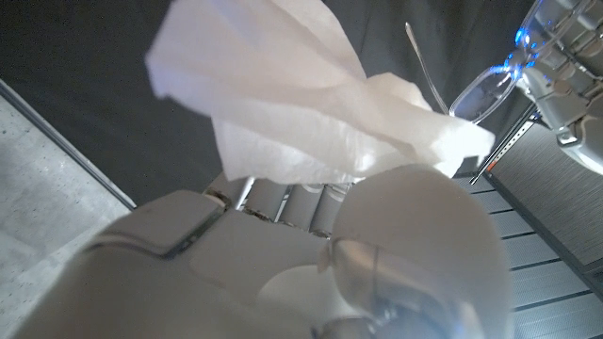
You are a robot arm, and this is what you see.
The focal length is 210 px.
I'd like the distance from the camera to pixel column 91, row 179. Give it in cm. Number only.
76.7

I'd like the distance from the camera to pixel column 56, row 246. Give it in cm. Number only.
64.4

I'd like the distance from the camera to pixel column 57, row 32. Give it in cm. Number only.
45.0

I'd like the distance from the camera to pixel column 107, row 121. Give it in cm. Number only.
59.6

